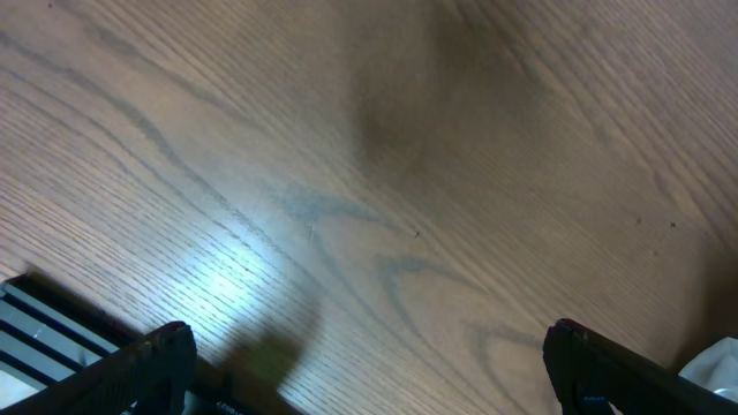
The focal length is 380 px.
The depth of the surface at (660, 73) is 35.6 cm.
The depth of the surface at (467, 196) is 34.2 cm.
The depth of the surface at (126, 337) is 31.4 cm.
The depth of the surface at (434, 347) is 35.0 cm.
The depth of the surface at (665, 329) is 37.9 cm.
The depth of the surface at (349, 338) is 33.9 cm.
